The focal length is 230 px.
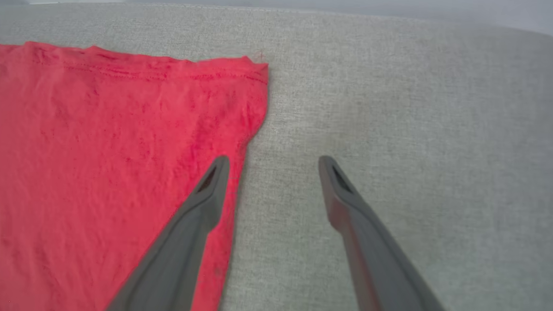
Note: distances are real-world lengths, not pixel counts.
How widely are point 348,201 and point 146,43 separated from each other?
8.86 inches

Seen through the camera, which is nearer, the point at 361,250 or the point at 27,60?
the point at 361,250

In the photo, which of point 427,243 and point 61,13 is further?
point 61,13

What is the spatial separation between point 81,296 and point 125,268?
0.150 ft

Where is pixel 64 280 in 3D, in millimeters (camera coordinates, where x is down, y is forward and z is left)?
(101, 169, 169)

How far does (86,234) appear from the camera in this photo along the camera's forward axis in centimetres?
17.2

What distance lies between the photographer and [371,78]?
0.625ft

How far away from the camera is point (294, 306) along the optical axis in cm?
16.5

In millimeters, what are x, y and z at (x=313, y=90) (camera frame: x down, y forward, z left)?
(-55, 188, -31)

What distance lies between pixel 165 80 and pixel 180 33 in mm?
51

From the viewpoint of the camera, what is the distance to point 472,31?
202 mm

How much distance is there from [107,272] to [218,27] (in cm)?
22.7

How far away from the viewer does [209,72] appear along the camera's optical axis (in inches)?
7.58

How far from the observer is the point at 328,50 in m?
0.196

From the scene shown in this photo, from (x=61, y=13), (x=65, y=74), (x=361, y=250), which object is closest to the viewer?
(x=361, y=250)

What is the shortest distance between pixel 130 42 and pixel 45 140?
116 mm

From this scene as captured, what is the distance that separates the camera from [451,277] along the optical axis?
16.6 centimetres

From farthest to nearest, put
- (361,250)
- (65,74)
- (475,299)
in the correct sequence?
(65,74), (475,299), (361,250)

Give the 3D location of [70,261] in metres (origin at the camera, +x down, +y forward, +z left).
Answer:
(0.085, 0.170, 0.165)

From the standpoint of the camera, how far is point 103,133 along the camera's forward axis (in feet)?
0.604

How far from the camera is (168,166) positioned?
0.178m

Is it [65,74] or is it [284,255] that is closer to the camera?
[284,255]

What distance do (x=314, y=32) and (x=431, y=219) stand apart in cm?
18.3
